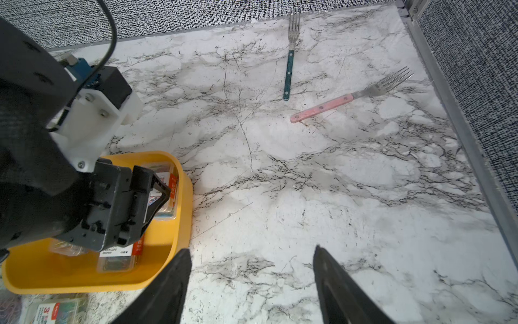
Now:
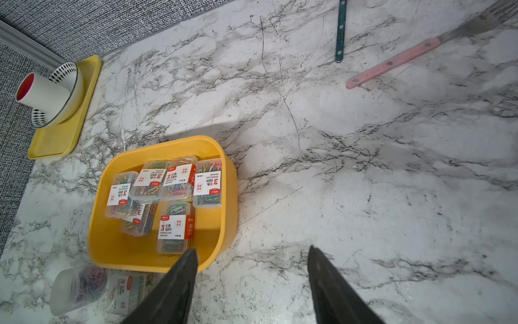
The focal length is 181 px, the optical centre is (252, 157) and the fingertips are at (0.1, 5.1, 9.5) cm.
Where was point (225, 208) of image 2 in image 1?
[179, 221]
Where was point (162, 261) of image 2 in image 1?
[104, 281]
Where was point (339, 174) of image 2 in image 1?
[282, 192]
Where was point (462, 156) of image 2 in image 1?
[364, 181]
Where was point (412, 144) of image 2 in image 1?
[334, 171]
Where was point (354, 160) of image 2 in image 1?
[294, 181]
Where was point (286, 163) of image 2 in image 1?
[239, 181]
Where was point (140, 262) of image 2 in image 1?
[74, 283]
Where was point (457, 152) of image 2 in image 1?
[361, 178]
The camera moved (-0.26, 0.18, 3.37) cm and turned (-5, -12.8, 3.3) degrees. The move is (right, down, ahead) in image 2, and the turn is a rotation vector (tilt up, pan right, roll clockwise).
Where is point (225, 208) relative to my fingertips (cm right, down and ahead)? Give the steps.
Match in image 1: (179, 221)
Lens distortion: small
Without the rotation = (179, 221) rotated by (5, 12.8, -3.3) degrees = (227, 203)
Shift in y = 203 - 208 = -5 px, too small to triangulate
Depth: about 21.7 cm
Right of the camera: about -3.2 cm
Down from the camera: about 5.7 cm
From the fingertips = (right, down, depth) - fingertips = (-3.2, 5.7, 21.7) - (0.1, 5.1, 9.5) = (-3.3, 0.6, 12.2) cm
Between the fingers? no
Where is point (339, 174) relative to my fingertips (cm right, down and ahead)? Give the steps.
Match in image 1: (282, 192)
Lens distortion: small
Without the rotation = (282, 192) rotated by (5, 12.8, -3.3) degrees = (327, 174)
Shift in x = 327 - 339 = -12 px
Pixels from centre = 327 - 252 = 75 px
Depth = (focal length * move right - pixels from centre * move ahead) / shift = (181 * (-0.26) - 75 * 3.37) / (-12) = (-47.06 - 252.75) / (-12) = -299.81 / (-12) = 25.0 cm
Right of the camera: about 12.1 cm
Down from the camera: about 2.2 cm
From the fingertips = (right, down, depth) - fingertips = (12.1, 2.2, 25.0) - (0.1, 5.1, 9.5) = (12.0, -2.9, 15.5) cm
Between the fingers? no
